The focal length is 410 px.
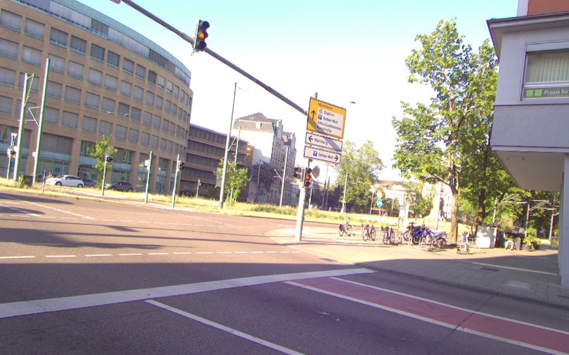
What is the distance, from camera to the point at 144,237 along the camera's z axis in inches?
479

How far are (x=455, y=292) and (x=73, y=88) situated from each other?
6529cm

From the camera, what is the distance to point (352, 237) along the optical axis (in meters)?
24.2

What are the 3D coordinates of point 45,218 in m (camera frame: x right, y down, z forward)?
(-7.44, 1.28, 13.35)

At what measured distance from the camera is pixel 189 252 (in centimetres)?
1030

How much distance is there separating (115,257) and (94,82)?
212ft

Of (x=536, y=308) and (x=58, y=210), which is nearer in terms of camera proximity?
(x=536, y=308)

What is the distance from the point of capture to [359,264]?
41.4ft

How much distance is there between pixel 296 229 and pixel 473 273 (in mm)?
13303

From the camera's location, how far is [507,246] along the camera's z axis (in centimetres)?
3227

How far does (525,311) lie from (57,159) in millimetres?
65872

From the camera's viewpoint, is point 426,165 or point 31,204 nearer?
point 31,204

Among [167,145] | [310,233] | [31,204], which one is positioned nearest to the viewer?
[31,204]

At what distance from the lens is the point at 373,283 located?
942cm

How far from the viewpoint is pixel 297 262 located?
11350mm

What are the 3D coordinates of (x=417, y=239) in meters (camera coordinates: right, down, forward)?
(8.37, 3.71, 24.58)

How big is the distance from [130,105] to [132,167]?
10099 mm

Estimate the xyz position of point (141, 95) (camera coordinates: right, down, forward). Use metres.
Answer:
(-24.37, -13.35, 73.48)

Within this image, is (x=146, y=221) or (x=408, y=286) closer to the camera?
(x=408, y=286)

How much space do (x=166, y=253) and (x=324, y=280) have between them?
12.3 feet

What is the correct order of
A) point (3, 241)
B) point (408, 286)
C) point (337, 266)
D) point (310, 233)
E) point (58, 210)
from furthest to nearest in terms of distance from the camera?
1. point (310, 233)
2. point (58, 210)
3. point (337, 266)
4. point (408, 286)
5. point (3, 241)

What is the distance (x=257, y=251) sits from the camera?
1252 centimetres

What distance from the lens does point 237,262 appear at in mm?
9777
